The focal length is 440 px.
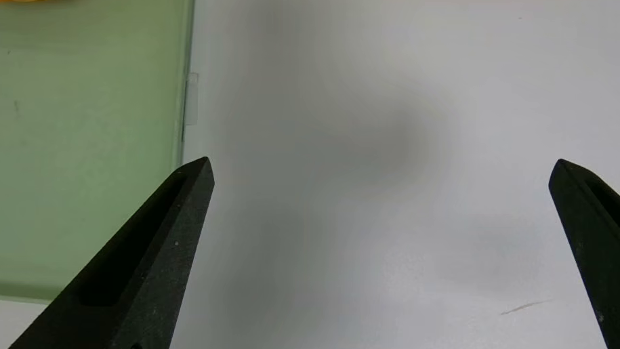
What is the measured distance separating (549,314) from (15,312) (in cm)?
31.4

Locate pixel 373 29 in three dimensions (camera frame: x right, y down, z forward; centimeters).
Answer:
(3.7, -8.3, 25.3)

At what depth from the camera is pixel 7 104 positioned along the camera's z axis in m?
0.281

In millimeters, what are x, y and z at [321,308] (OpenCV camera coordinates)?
(7, 77, 248)

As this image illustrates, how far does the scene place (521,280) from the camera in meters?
0.233

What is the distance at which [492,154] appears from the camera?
24.0cm

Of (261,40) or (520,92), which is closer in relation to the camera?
(520,92)

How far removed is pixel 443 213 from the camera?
242 millimetres

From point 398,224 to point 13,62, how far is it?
9.91 inches

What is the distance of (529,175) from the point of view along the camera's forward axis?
0.236 metres

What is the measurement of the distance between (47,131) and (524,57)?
28.3 centimetres

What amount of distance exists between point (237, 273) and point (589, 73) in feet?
0.750

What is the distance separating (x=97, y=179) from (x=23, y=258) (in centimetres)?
6.7

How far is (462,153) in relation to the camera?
24.2 centimetres

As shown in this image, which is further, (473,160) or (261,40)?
(261,40)

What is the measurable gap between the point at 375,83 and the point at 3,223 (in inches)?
9.41

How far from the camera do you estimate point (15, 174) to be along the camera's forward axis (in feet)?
0.913

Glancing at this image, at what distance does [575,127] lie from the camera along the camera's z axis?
0.234 meters

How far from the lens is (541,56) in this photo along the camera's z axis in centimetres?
23.9

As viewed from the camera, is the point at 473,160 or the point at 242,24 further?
the point at 242,24

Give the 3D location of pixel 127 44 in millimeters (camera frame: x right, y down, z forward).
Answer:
(-108, -77, 272)
